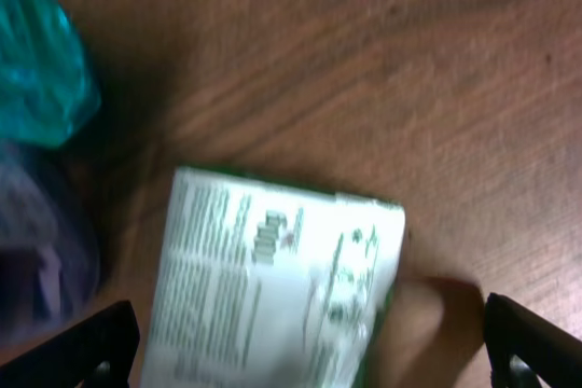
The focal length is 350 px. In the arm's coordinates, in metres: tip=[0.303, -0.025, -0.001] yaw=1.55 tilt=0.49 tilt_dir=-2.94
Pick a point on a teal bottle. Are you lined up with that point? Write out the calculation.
Teal bottle: pixel (27, 98)
Going straight down, the gripper lands at: (295, 321)
Error right in the image ≈ -0.069 m
Error up in the image ≈ 0.059 m
Image right, in the arm's axes = (cos(yaw), sin(yaw)) = (cos(1.55), sin(1.55)) = (0.021, 1.000)
Image up, in the arm's axes = (-sin(yaw), cos(yaw)) = (-1.000, 0.021)
Move = error right × image right + error up × image up = -0.069 × (0.021, 1.000) + 0.059 × (-1.000, 0.021) = (-0.060, -0.068) m
New position = tip + move = (0.303, -0.025) + (-0.060, -0.068) = (0.243, -0.093) m
Length of the move = √((-0.060)² + (-0.068)²) = 0.091 m
Lined up (within 0.02 m)? 0.091 ≥ 0.02, so no
